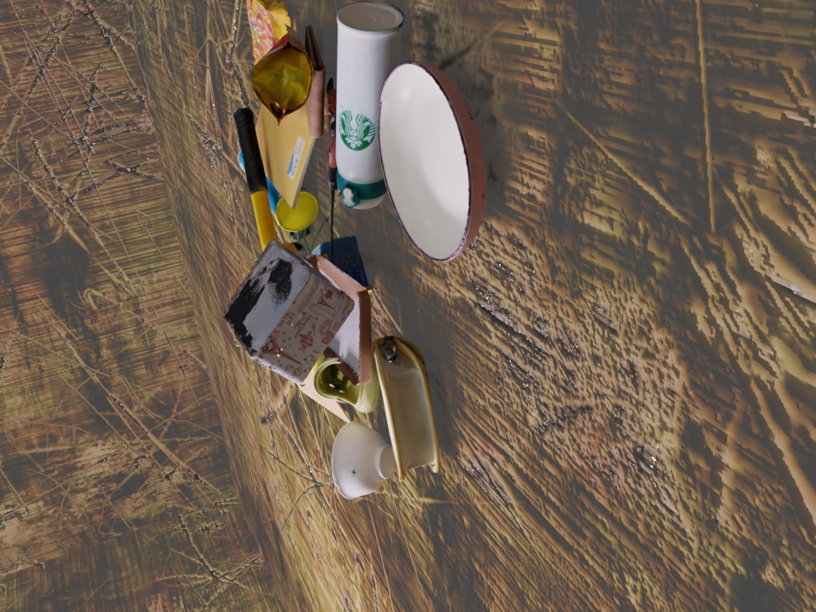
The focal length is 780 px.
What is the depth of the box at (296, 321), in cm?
102.9
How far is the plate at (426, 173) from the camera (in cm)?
75.4
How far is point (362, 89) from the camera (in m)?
0.81
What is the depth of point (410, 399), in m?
0.99
